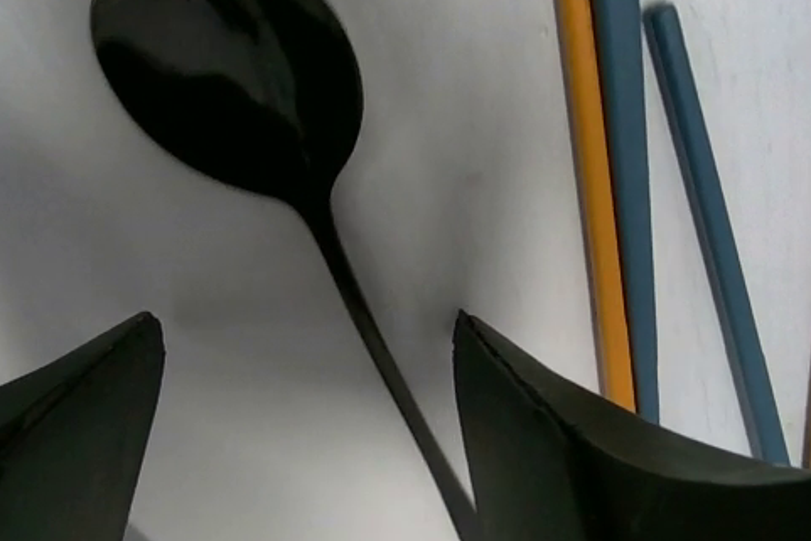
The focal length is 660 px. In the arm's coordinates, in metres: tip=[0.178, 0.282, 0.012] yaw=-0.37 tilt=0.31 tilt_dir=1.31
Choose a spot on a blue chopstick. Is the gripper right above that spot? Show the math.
Blue chopstick: pixel (661, 17)
Going straight down, the gripper lands at: (306, 325)
Offset right in the image ≈ 0.059 m
Offset up in the image ≈ 0.070 m
Image right, in the arm's axes = (cos(yaw), sin(yaw)) = (cos(-0.37), sin(-0.37)) = (0.932, -0.362)
Image up, in the arm's axes = (-sin(yaw), cos(yaw)) = (0.362, 0.932)
Move = offset right × image right + offset up × image up = 0.059 × (0.932, -0.362) + 0.070 × (0.362, 0.932) = (0.080, 0.044) m
Target = tip + move = (0.178, 0.282) + (0.080, 0.044) = (0.258, 0.326) m
Distance to move = √(0.080² + 0.044²) = 0.091 m
Lined up (within 0.02 m)? 0.091 ≥ 0.02, so no
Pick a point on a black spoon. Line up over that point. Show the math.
Black spoon: pixel (230, 63)
Going straight down, the gripper lands at: (306, 325)
Offset right in the image ≈ -0.011 m
Offset up in the image ≈ 0.062 m
Image right, in the arm's axes = (cos(yaw), sin(yaw)) = (cos(-0.37), sin(-0.37)) = (0.932, -0.362)
Image up, in the arm's axes = (-sin(yaw), cos(yaw)) = (0.362, 0.932)
Move = offset right × image right + offset up × image up = -0.011 × (0.932, -0.362) + 0.062 × (0.362, 0.932) = (0.012, 0.062) m
Target = tip + move = (0.178, 0.282) + (0.012, 0.062) = (0.190, 0.344) m
Distance to move = √(0.012² + 0.062²) = 0.063 m
Already lined up (within 0.02 m)? 0.063 ≥ 0.02, so no
